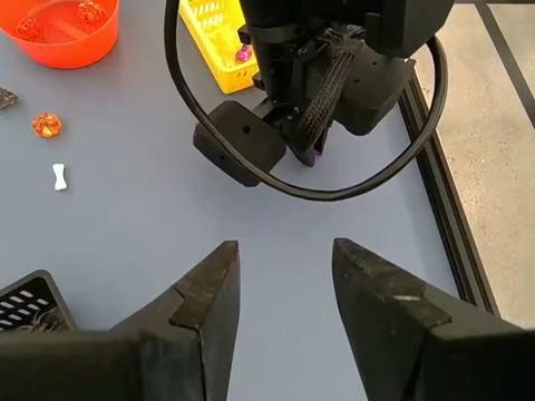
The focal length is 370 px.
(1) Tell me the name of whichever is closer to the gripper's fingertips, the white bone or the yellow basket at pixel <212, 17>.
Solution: The white bone
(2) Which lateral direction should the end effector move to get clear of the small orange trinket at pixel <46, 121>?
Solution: Right
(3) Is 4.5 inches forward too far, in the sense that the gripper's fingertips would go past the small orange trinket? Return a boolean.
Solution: False
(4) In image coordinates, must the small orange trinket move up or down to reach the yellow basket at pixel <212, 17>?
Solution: Up
